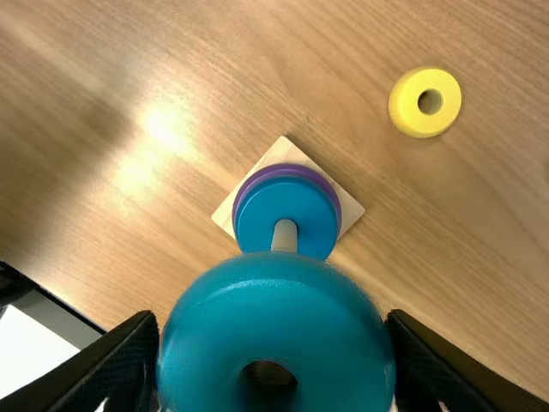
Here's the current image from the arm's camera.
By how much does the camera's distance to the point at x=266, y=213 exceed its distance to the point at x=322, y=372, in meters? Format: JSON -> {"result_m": 0.134}
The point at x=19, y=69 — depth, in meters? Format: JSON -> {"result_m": 0.256}
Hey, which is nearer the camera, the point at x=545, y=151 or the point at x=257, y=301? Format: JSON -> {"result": "point at x=257, y=301"}
